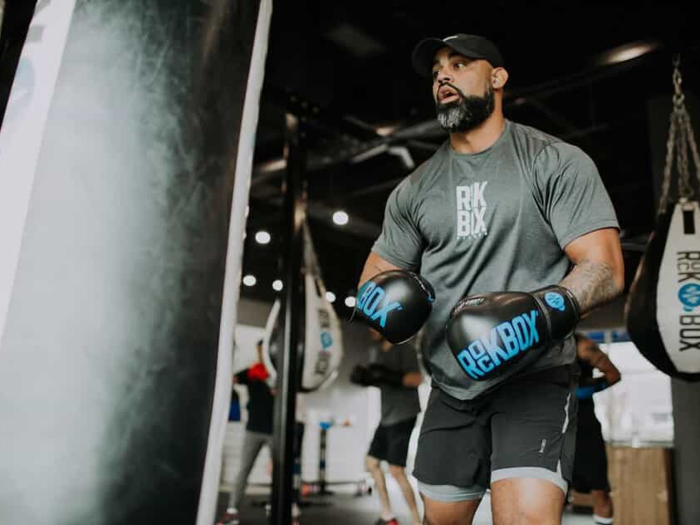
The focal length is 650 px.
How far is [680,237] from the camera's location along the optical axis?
10.0 feet

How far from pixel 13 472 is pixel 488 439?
3.89ft

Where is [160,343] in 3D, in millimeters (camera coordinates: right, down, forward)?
(-169, 72, 583)

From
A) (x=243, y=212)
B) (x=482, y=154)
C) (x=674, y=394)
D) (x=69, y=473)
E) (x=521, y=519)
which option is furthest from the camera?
(x=674, y=394)

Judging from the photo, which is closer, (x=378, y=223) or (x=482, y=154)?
(x=482, y=154)

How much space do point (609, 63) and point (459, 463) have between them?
9.60 ft

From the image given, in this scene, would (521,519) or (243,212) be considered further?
(521,519)

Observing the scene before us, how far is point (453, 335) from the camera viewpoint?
3.84ft

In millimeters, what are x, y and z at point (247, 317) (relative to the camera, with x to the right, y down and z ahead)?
(-1599, 858, 10167)

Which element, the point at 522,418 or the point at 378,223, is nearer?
the point at 522,418

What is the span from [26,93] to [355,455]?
11.7m

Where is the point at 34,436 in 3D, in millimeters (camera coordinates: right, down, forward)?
(-252, 139, 523)

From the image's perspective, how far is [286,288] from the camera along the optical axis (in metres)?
4.13

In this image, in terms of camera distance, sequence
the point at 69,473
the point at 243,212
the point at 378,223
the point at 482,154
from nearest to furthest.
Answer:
1. the point at 69,473
2. the point at 243,212
3. the point at 482,154
4. the point at 378,223

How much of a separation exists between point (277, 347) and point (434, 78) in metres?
2.66

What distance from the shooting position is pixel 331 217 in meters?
7.37

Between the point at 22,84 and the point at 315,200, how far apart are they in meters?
7.08

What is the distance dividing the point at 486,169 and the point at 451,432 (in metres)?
0.64

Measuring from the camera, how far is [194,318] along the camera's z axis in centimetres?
61

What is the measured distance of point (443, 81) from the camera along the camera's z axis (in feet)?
5.41

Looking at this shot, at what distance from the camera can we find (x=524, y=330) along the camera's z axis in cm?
114

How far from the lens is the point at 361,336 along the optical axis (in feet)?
40.5

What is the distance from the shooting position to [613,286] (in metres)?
1.35
